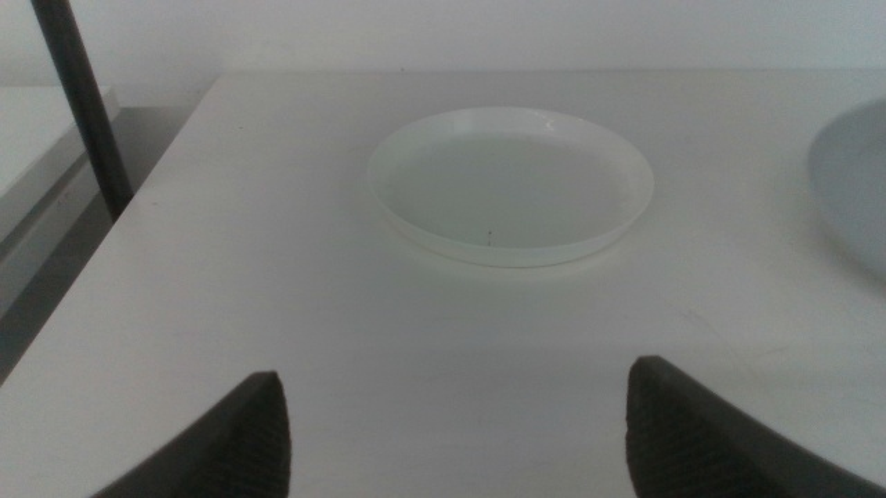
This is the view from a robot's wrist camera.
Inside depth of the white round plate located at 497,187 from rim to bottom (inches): 0.6 in
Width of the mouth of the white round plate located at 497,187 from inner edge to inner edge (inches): 7.0 in
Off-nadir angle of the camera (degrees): 54°
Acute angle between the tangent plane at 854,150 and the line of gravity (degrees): 88°
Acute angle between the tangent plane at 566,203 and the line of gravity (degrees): 89°
